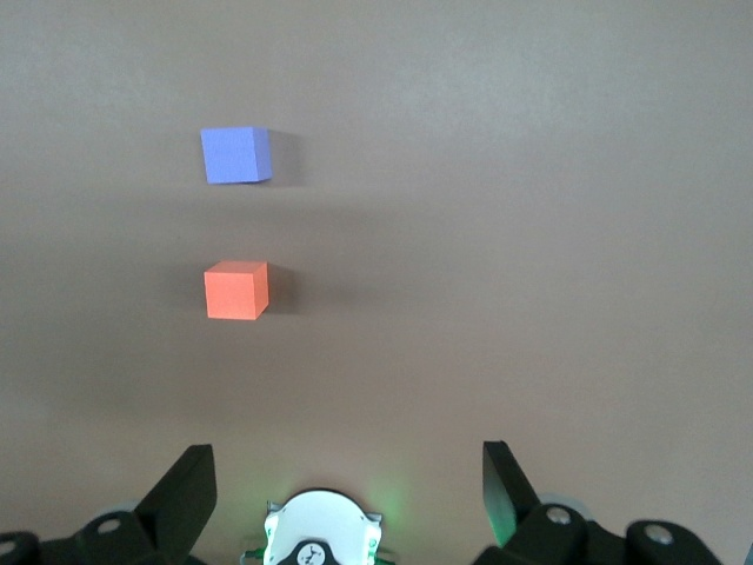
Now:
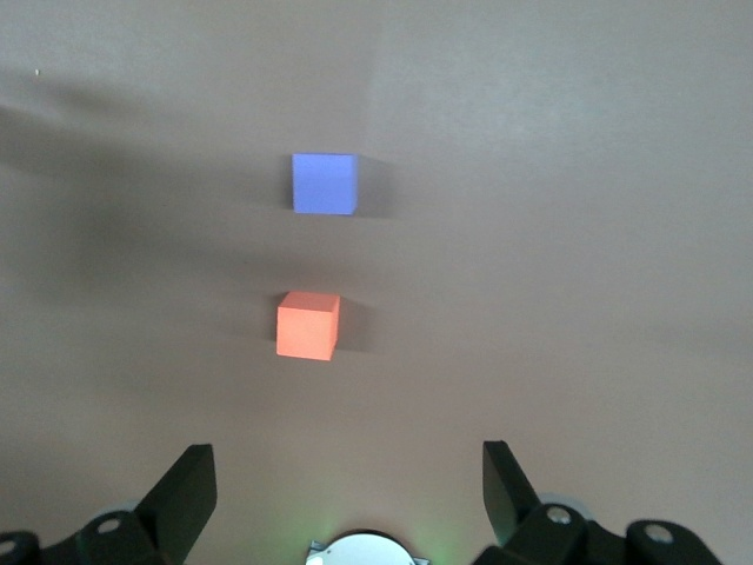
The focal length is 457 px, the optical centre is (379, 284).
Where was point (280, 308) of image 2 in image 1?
[206, 274]
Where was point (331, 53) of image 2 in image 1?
[234, 37]
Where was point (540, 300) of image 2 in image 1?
[452, 253]
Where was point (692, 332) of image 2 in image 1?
[598, 274]
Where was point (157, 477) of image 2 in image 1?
[121, 449]
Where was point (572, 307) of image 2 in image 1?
[482, 258]
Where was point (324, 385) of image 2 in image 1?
[263, 349]
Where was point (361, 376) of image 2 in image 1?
[296, 337]
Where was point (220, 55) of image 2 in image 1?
[136, 47]
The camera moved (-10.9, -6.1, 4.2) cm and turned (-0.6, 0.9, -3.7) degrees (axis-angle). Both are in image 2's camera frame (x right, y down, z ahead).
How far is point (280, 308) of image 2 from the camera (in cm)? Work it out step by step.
In image 1: (206, 274)
Lens distortion: small
With the camera's turn undone = (206, 274) rotated by (0.6, -0.9, 3.7) degrees = (199, 258)
Disparity in x = 199 - 280 = -81 px
Pixels from centre = 199 - 379 = -180 px
Depth = (focal length × move right - pixels from centre × move ahead) / disparity = (457 × (-10.9) - (-180) × 4.2) / (-81) = (-4981.3 - (-756)) / (-81) = -4225.3 / (-81) = 52.2 cm
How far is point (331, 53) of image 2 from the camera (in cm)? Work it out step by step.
In image 1: (234, 37)
Lens distortion: small
With the camera's turn undone = (234, 37) rotated by (0.6, -0.9, 3.7) degrees = (242, 20)
Disparity in x = 242 - 331 = -89 px
Pixels from centre = 242 - 379 = -137 px
Depth = (focal length × move right - pixels from centre × move ahead) / disparity = (457 × (-10.9) - (-137) × 4.2) / (-89) = (-4981.3 - (-575.4)) / (-89) = -4405.9 / (-89) = 49.5 cm
